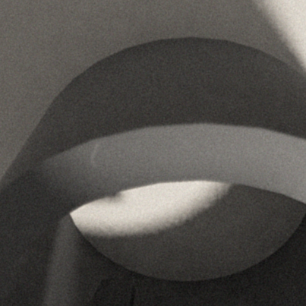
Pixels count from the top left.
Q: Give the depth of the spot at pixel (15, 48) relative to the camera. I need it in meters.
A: 0.103 meters
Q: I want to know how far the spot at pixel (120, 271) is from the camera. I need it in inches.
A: 5.5 inches
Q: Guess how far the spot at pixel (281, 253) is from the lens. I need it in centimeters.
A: 13.1 centimeters
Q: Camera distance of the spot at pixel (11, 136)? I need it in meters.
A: 0.117 meters
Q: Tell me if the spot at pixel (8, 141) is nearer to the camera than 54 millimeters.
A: Nope
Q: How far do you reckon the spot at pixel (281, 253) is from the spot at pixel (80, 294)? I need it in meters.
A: 0.064 meters
